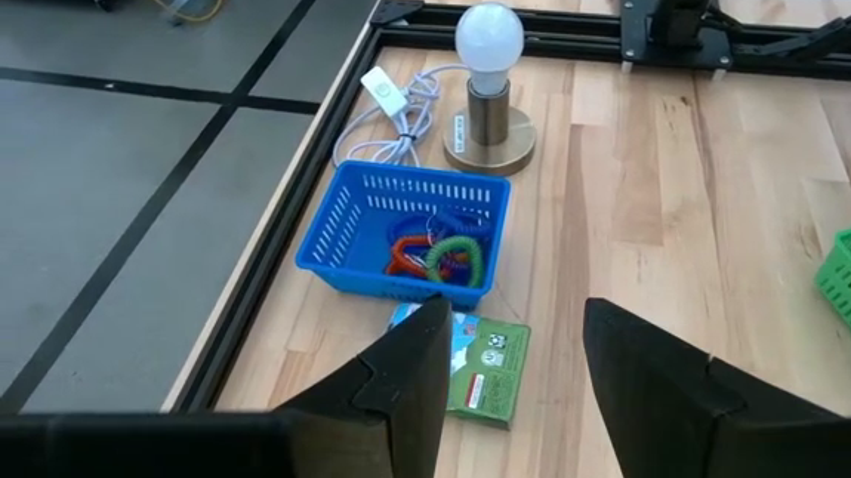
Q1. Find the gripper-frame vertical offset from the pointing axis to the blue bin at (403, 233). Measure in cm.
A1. Move 8.8 centimetres down.

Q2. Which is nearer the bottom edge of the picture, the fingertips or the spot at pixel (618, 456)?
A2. The spot at pixel (618, 456) is closer to the bottom edge than the fingertips.

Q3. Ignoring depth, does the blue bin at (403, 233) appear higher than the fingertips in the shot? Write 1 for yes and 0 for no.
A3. 1.

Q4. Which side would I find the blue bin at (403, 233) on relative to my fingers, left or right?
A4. Left, I think.

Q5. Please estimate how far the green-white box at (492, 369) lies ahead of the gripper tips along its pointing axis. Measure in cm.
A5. 19.5 centimetres.

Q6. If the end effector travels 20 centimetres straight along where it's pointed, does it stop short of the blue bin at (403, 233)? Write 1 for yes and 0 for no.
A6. 1

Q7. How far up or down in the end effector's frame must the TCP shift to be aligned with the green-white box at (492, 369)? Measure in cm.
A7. The gripper should go 14.9 centimetres down.

